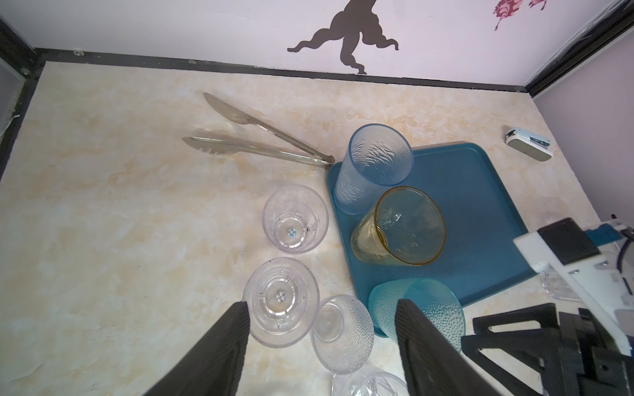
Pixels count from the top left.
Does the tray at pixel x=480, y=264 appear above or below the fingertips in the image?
In the image, the tray at pixel x=480, y=264 is above the fingertips.
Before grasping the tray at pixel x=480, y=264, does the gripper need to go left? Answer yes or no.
no
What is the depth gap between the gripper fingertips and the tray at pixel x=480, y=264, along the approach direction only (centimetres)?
23.7 centimetres along the approach axis.
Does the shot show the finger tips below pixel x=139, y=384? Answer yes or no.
No.
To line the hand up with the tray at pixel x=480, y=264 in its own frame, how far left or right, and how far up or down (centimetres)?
It's 29.0 centimetres right and 20.5 centimetres down in the gripper's frame.
